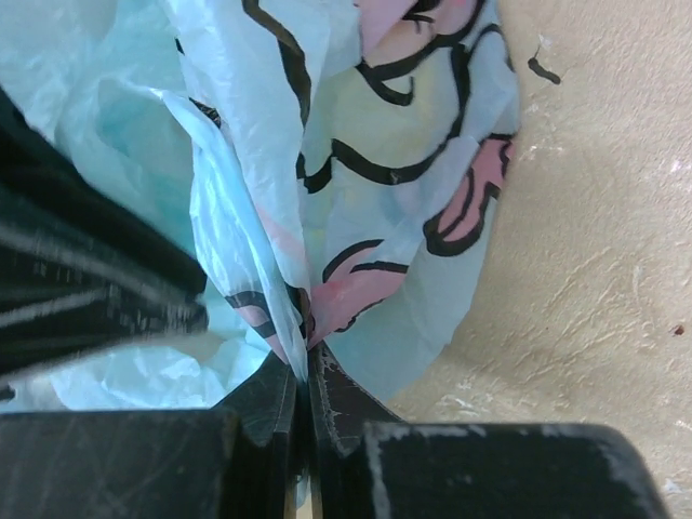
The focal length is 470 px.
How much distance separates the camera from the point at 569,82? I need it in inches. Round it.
6
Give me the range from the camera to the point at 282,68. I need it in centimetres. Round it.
13
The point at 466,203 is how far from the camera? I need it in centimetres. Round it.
17
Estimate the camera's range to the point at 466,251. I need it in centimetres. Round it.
17
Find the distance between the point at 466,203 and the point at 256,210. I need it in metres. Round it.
0.08
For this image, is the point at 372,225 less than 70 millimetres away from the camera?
No.
